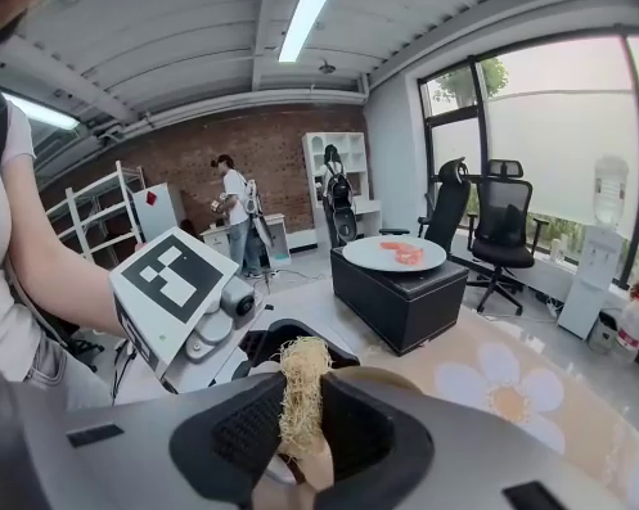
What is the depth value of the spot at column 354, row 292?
306 mm.

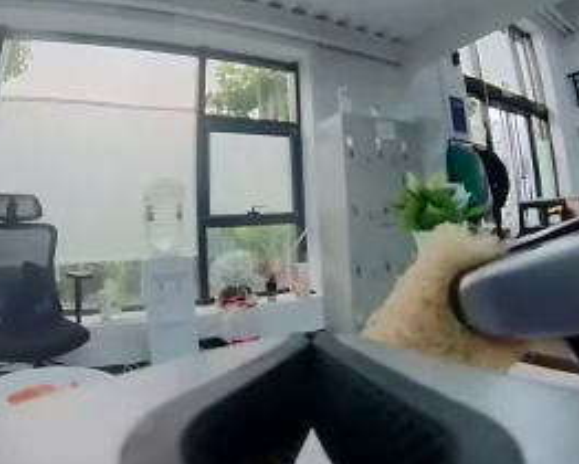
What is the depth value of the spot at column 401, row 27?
2870 mm.

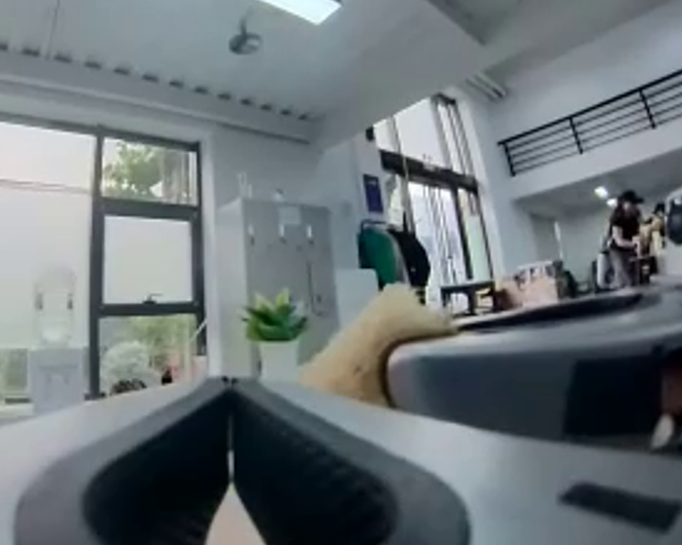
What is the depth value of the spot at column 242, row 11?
1966 mm.

